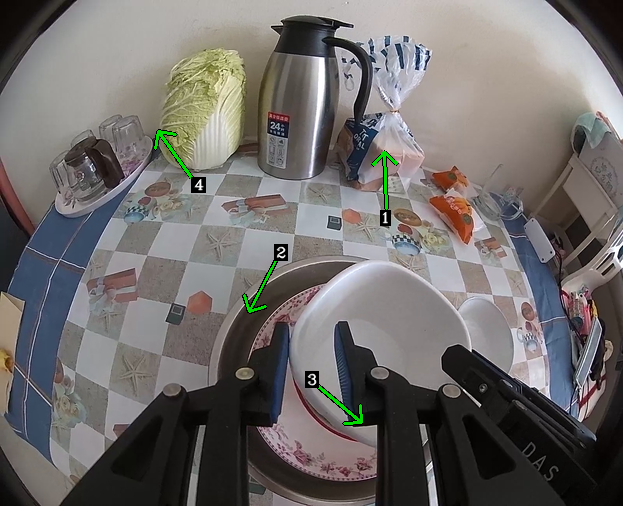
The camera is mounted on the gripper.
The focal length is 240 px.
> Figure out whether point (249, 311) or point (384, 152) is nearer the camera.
point (249, 311)
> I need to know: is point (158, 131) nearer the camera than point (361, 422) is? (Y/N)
N.
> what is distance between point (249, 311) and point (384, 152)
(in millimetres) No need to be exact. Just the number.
282
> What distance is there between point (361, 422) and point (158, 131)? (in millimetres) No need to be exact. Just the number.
423
